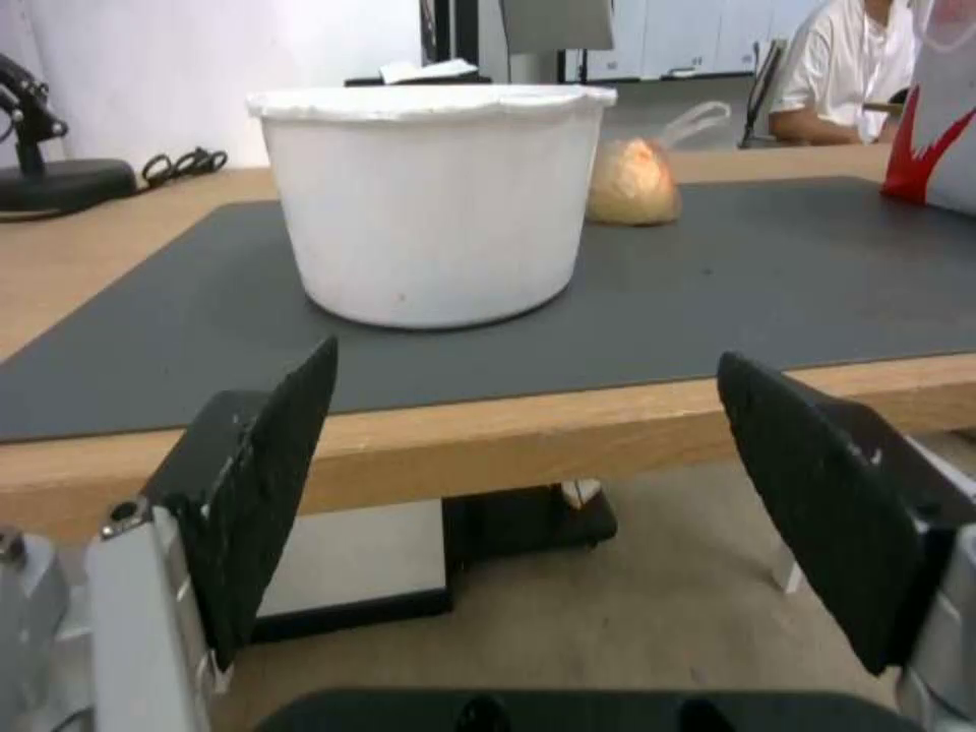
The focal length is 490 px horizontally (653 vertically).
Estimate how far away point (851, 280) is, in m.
0.36
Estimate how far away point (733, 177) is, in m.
0.66
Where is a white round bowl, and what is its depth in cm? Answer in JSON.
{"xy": [432, 198], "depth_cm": 25.7}
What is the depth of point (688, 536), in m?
1.30
